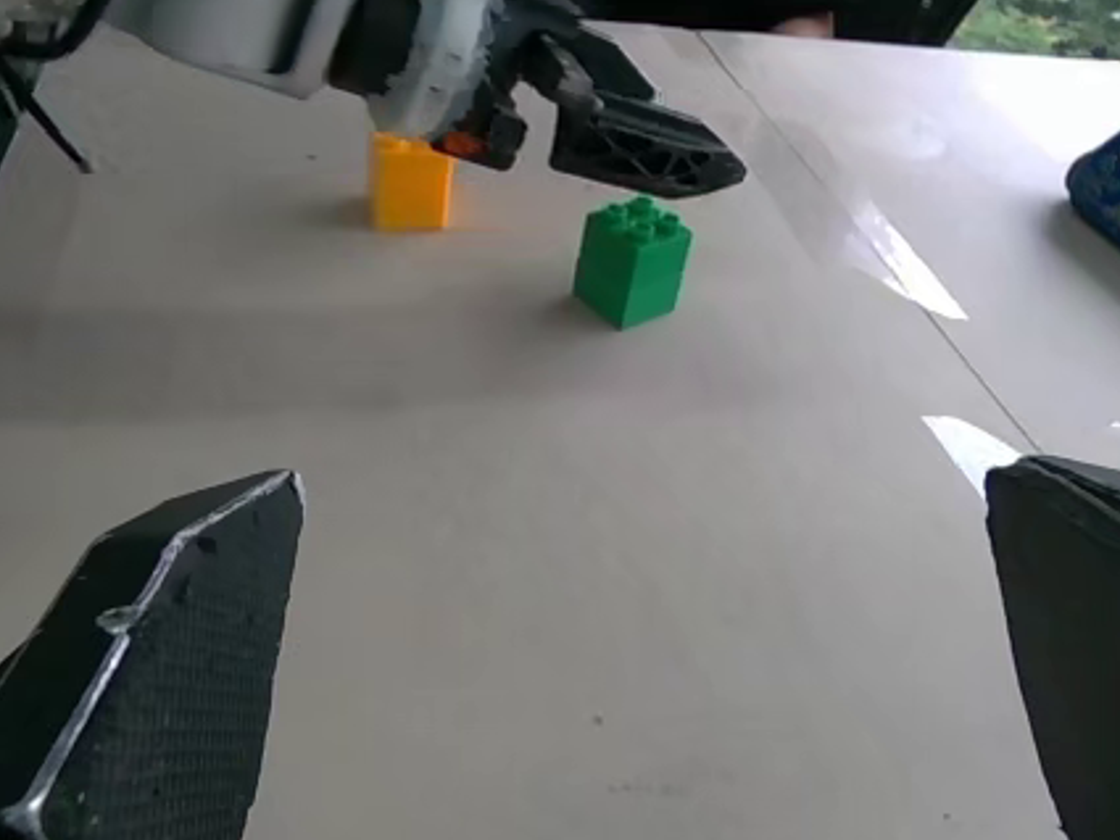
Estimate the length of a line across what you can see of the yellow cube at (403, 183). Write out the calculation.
Actual span ≈ 3.4 cm
Endpoints: (370, 183), (451, 183)
Apparent span = 451 − 370 = 81 px
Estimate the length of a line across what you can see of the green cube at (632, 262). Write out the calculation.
Actual span ≈ 4.2 cm
Endpoints: (581, 250), (683, 274)
Apparent span = √((683 − 581)² + (274 − 250)²) = 105 px
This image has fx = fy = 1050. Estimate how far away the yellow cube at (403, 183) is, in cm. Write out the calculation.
Distance from the camera = focal length × actual span / apparent span = 1050 × 3.4 / 81 = 44.1 cm
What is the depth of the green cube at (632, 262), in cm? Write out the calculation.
Distance from the camera = focal length × actual span / apparent span = 1050 × 4.2 / 105 = 42.0 cm
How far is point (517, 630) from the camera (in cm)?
28.6
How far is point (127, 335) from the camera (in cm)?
36.4
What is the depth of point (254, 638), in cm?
8.8
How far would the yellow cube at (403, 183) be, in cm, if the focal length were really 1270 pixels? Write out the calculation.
Distance from the camera = focal length × actual span / apparent span = 1270 × 3.4 / 81 = 53.3 cm
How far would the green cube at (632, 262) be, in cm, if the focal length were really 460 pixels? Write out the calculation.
Distance from the camera = focal length × actual span / apparent span = 460 × 4.2 / 105 = 18.4 cm
